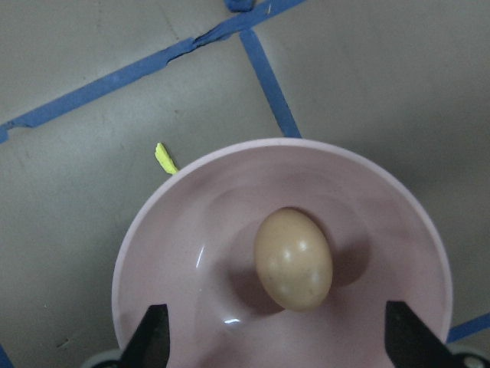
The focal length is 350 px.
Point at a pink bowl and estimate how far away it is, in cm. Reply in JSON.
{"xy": [186, 257], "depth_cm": 20.6}
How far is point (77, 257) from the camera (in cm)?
22.2
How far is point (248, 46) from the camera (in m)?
0.203
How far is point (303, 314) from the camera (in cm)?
21.5
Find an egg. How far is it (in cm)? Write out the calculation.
Position in the image: (292, 251)
Edge pixels: (280, 208), (305, 310)
Span in pixels = sqrt((305 - 280)^2 + (310 - 208)^2) = 105 px
Actual span: about 5.6 cm
Depth = focal length * actual span / span in pixels = 350 * 5.6 / 105 = 18.7 cm
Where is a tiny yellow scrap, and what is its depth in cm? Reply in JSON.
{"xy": [162, 156], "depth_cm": 21.2}
